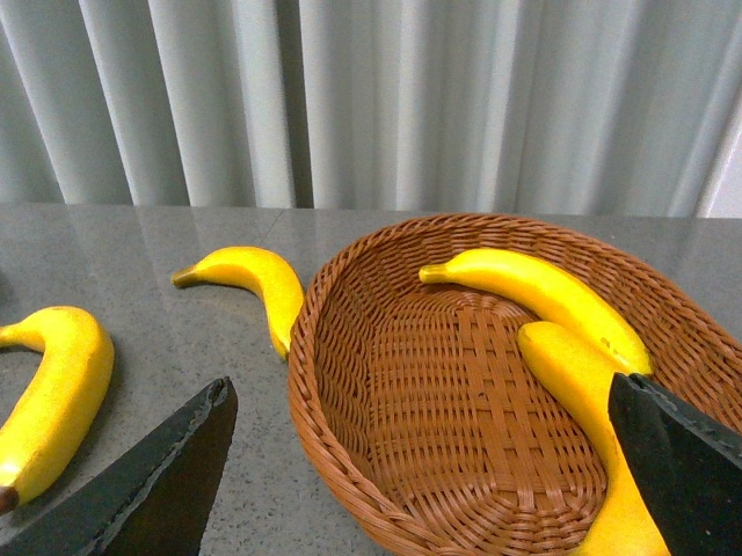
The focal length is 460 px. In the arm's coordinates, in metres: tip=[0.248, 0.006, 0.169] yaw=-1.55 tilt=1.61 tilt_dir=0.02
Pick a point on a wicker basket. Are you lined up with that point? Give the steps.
Wicker basket: pixel (429, 429)
Spot straight below the gripper: below the picture
Error right in the picture ~ 0.023 m
Error up in the picture ~ 0.127 m
Picture right, in the arm's axes = (cos(yaw), sin(yaw)) = (cos(-1.55), sin(-1.55)) = (0.021, -1.000)
Picture up, in the arm's axes = (-sin(yaw), cos(yaw)) = (1.000, 0.021)
Move = error right * picture right + error up * picture up = 0.023 * (0.021, -1.000) + 0.127 * (1.000, 0.021) = (0.127, -0.020) m
Target = tip + move = (0.248, 0.006) + (0.127, -0.020) = (0.375, -0.014) m
Length of the move = sqrt(0.127**2 + (-0.020)**2) = 0.129 m
Lined up (within 0.02 m)? 0.129 >= 0.02, so no
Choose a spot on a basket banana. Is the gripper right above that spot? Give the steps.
Basket banana: pixel (524, 278)
Spot straight below the gripper: below the picture
Error right in the picture ~ 0.110 m
Error up in the picture ~ 0.253 m
Picture right, in the arm's axes = (cos(yaw), sin(yaw)) = (cos(-1.55), sin(-1.55)) = (0.021, -1.000)
Picture up, in the arm's axes = (-sin(yaw), cos(yaw)) = (1.000, 0.021)
Move = error right * picture right + error up * picture up = 0.110 * (0.021, -1.000) + 0.253 * (1.000, 0.021) = (0.255, -0.105) m
Target = tip + move = (0.248, 0.006) + (0.255, -0.105) = (0.503, -0.099) m
Length of the move = sqrt(0.255**2 + (-0.105)**2) = 0.276 m
Lined up (within 0.02 m)? 0.276 >= 0.02, so no
